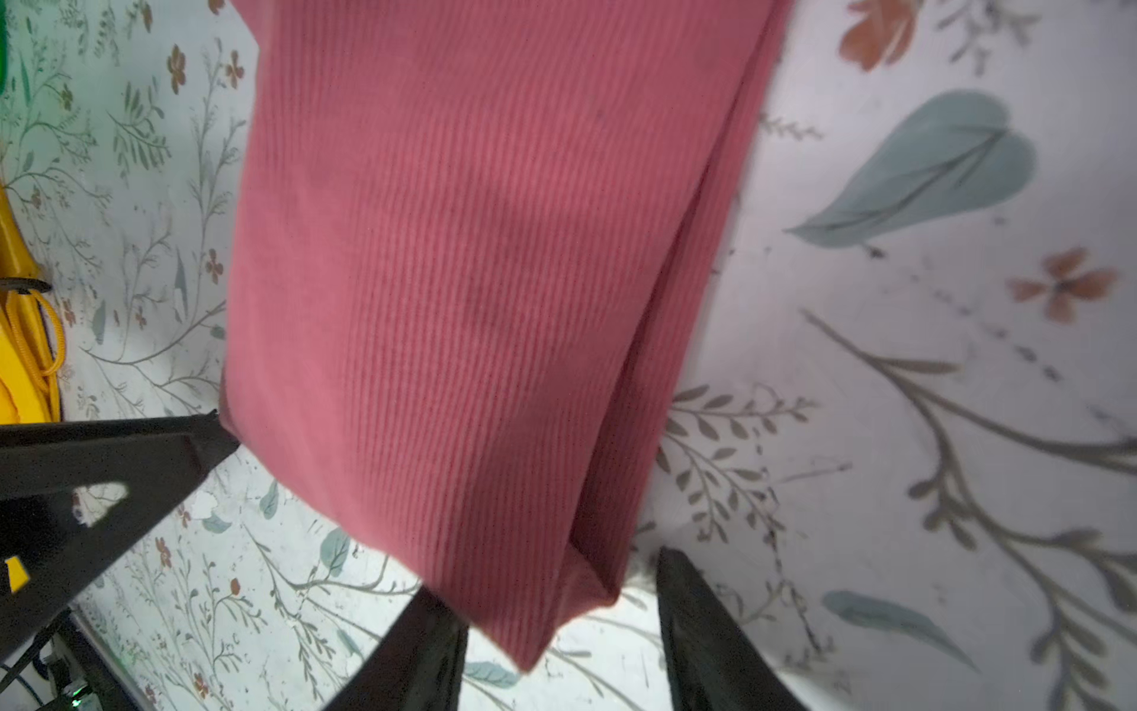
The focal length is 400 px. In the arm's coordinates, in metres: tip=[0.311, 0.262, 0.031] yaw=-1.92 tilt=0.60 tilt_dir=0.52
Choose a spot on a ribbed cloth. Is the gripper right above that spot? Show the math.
Ribbed cloth: pixel (495, 159)
Going straight down, the gripper lands at: (560, 572)
Gap right in the picture ~ -0.002 m
Gap up in the picture ~ 0.083 m
Picture right, in the arm's axes = (cos(yaw), sin(yaw)) = (cos(-1.92), sin(-1.92)) = (-0.342, -0.940)
Picture up, in the arm's axes = (-sin(yaw), cos(yaw)) = (0.940, -0.342)
Move = gap right * picture right + gap up * picture up = -0.002 * (-0.342, -0.940) + 0.083 * (0.940, -0.342) = (0.079, -0.027) m
New position = tip + move = (0.311, 0.262) + (0.079, -0.027) = (0.390, 0.235) m
Distance to move = sqrt(0.079**2 + (-0.027)**2) = 0.083 m
Lined up (within 0.02 m)? 0.083 >= 0.02, so no
